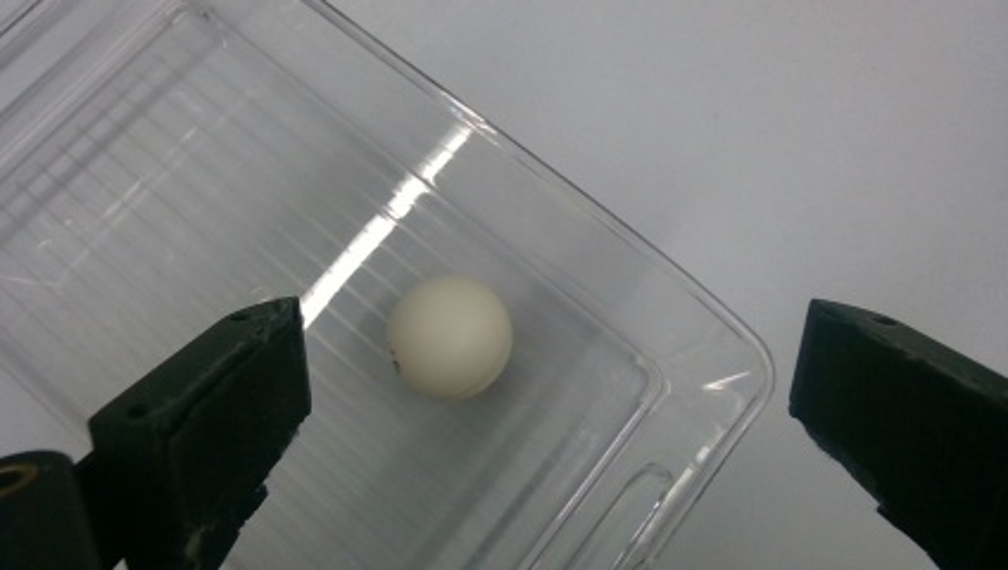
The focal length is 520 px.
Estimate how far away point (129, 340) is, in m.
0.20
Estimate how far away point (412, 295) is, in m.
0.17
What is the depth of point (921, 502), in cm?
6.8
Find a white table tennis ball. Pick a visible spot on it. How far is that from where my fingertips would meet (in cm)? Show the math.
Where the fingertips would meet: pixel (548, 319), depth: about 11.4 cm
White table tennis ball: pixel (450, 321), depth: about 16.8 cm
Forward = object depth - fingertip depth = 16.8 - 11.4 = 5.4 cm
Right of the fingertips: about -2.7 cm
Down from the fingertips: about 0.4 cm
Total distance = sqrt(forward^2 + right^2 + down^2) = sqrt(5.4^2 + (-2.7)^2 + 0.4^2) = 6.1 cm
